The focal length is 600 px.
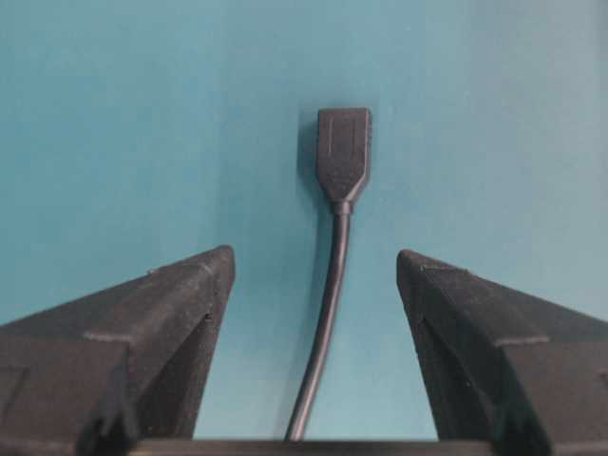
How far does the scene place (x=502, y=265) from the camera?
19.7 cm

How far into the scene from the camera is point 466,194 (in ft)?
0.649

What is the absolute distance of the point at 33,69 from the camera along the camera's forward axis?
20.7cm

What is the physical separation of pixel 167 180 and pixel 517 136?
0.116m

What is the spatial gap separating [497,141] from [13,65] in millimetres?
166

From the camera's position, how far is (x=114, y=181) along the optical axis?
20.3 cm

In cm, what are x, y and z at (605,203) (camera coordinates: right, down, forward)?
(10.2, -0.7, 19.6)

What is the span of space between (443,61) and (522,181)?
0.047m

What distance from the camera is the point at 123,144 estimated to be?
0.668 feet

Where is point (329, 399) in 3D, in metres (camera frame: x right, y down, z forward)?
(0.012, 0.058, 0.199)

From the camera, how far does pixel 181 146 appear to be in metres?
0.203

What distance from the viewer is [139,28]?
20.5 cm

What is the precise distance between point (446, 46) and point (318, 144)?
0.055 meters

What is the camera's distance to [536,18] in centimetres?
19.8

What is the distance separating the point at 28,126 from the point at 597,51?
192mm

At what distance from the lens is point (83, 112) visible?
8.07 inches

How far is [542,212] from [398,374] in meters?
0.071

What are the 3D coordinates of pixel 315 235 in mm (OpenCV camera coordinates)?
(8, 4, 201)
